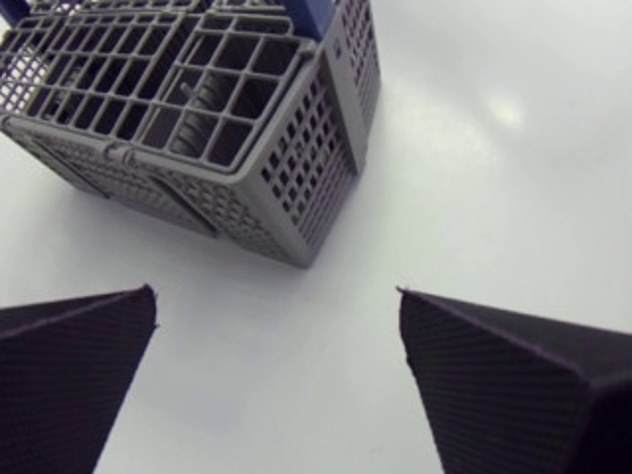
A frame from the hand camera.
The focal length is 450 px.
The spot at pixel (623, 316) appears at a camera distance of 0.206 meters.
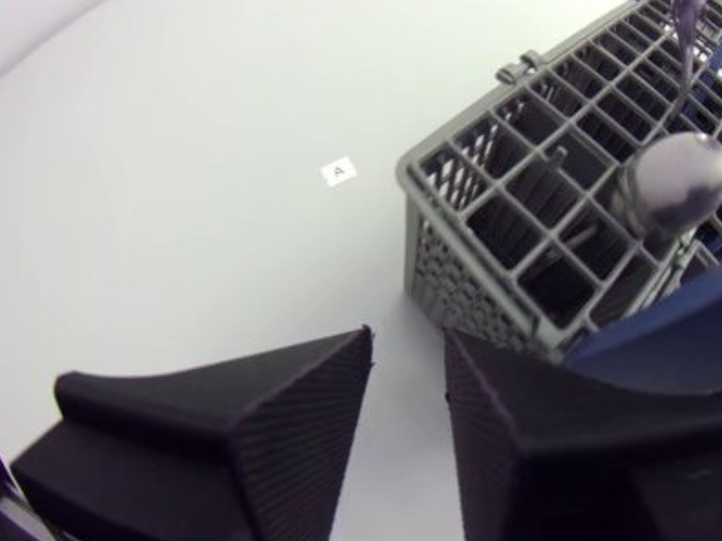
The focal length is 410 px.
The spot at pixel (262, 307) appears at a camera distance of 0.221 meters.
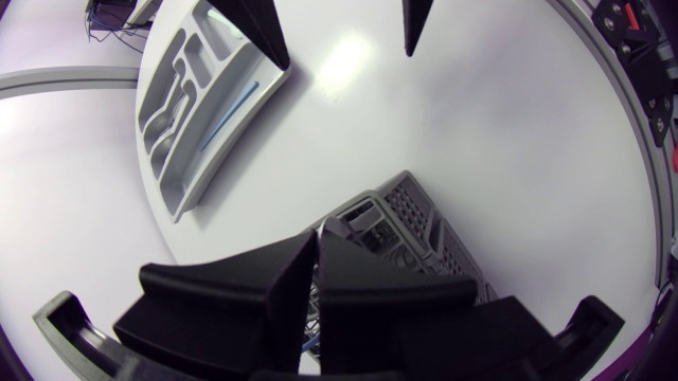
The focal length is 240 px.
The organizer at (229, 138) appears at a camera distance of 0.285 meters.
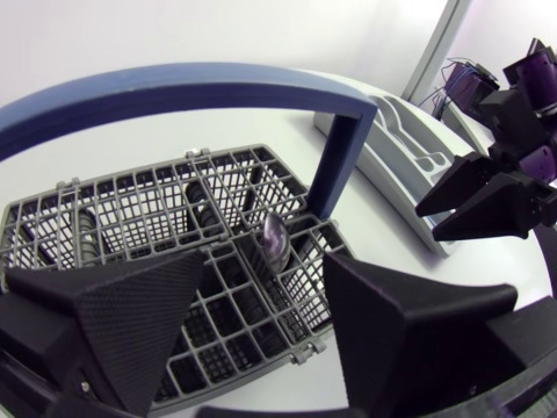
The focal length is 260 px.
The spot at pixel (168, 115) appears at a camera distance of 0.398 meters.
